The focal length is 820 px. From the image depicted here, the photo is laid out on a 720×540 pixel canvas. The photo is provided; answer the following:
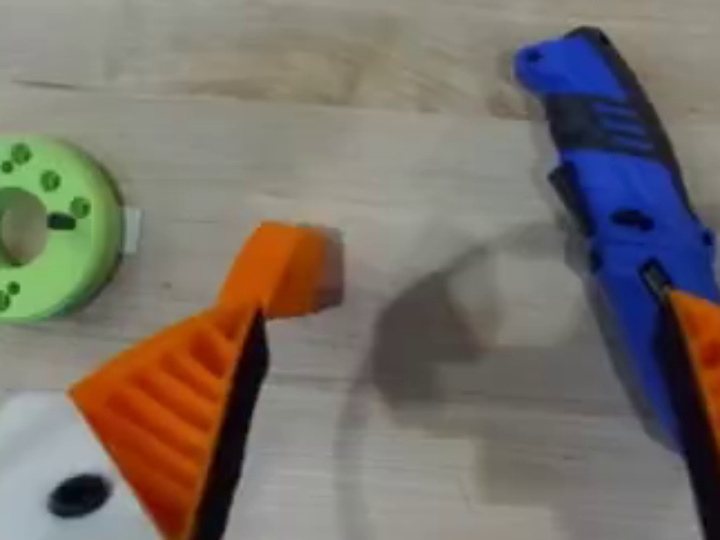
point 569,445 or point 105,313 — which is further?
point 105,313

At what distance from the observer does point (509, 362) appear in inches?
15.06

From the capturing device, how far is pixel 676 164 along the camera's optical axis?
346 mm

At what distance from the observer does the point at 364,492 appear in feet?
1.28

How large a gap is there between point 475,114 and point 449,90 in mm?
18

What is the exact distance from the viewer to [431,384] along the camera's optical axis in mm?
388

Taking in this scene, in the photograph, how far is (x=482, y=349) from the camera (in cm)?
38.5

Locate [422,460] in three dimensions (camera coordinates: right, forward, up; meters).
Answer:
(0.030, 0.388, -0.091)

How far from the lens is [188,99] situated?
0.41 m

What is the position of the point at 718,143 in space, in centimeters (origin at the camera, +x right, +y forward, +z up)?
(16.9, 37.0, 6.0)

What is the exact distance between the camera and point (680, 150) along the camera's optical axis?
0.37 meters

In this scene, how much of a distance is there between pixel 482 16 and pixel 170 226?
0.18m

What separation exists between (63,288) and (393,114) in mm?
174

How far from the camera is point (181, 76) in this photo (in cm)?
41.1

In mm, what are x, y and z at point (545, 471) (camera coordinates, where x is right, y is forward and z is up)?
(88, 379, -96)

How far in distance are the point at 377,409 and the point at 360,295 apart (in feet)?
0.18

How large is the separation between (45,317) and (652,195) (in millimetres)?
293

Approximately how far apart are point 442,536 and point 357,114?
8.12 inches

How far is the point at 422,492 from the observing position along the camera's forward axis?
38.7 cm
